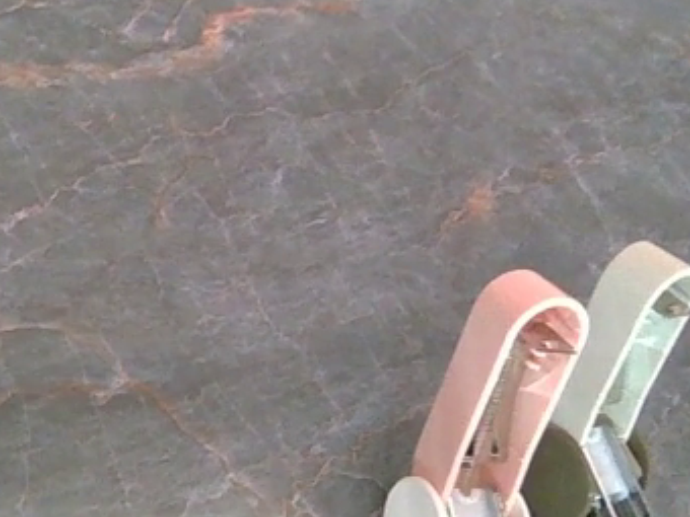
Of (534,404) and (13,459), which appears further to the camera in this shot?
(534,404)

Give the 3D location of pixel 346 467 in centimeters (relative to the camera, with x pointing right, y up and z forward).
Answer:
(0.0, -5.5, 21.2)

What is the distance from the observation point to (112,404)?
7.47 inches

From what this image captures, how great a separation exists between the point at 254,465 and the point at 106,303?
0.186 ft

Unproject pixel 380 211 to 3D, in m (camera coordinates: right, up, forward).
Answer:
(0.011, 0.016, 0.271)

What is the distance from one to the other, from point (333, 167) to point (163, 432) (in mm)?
116

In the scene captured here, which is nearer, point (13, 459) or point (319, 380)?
point (13, 459)

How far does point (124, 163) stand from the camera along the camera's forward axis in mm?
231

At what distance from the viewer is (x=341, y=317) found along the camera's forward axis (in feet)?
0.78

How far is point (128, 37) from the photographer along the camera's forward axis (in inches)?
10.25

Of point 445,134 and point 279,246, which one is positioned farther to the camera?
point 445,134

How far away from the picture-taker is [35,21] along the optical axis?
24.5 centimetres

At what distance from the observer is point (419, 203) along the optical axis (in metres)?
0.28

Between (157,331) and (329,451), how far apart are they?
5.6 cm

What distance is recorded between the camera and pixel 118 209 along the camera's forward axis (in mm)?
221

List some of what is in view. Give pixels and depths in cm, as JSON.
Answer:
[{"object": "pink-and-white mini stapler", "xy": [496, 449], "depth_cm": 20.1}, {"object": "cream-and-olive mini stapler", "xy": [622, 449], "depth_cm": 23.0}, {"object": "grey stone tabletop", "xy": [39, 84], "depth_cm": 23.2}]

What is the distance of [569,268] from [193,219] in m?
0.14

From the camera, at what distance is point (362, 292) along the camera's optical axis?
0.25 metres
